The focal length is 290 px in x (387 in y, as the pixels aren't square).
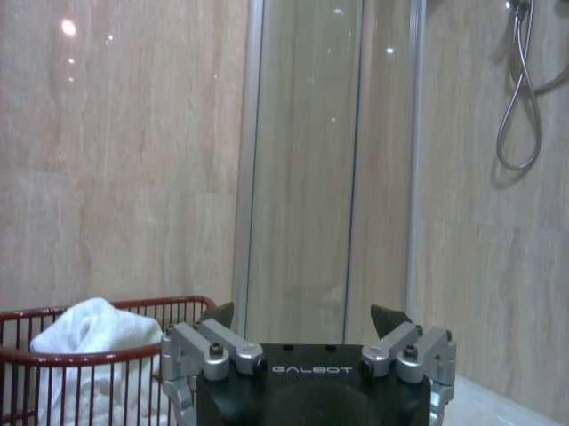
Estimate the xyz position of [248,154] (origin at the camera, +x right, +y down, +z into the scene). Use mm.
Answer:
(-101, -116, 746)

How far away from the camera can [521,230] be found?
973mm

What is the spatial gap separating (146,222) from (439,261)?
1076 mm

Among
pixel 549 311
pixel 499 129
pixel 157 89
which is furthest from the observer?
pixel 499 129

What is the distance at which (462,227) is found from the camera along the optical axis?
3.640ft

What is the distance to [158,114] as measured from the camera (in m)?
0.626

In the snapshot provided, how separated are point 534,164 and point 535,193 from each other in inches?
2.93

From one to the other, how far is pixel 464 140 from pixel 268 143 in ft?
2.741

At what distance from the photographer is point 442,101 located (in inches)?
47.43

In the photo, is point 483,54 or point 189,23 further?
point 483,54

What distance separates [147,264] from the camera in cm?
62.5

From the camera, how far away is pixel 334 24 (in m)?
0.636

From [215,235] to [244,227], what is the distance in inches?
3.10

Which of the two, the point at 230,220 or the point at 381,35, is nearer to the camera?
the point at 381,35

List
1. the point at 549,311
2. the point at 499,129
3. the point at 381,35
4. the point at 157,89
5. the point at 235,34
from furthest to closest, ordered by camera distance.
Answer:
the point at 499,129 → the point at 549,311 → the point at 235,34 → the point at 157,89 → the point at 381,35

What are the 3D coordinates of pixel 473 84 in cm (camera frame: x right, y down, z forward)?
(72.3, -38.0, 111.9)

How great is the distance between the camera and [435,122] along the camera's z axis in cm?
121.9

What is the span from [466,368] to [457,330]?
0.118 meters

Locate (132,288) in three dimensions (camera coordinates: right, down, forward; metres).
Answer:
(-0.328, 0.118, 0.612)

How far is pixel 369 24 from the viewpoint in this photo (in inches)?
21.86

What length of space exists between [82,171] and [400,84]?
60.5 centimetres

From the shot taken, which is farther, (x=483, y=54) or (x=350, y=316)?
(x=483, y=54)

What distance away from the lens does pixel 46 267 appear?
1.764ft
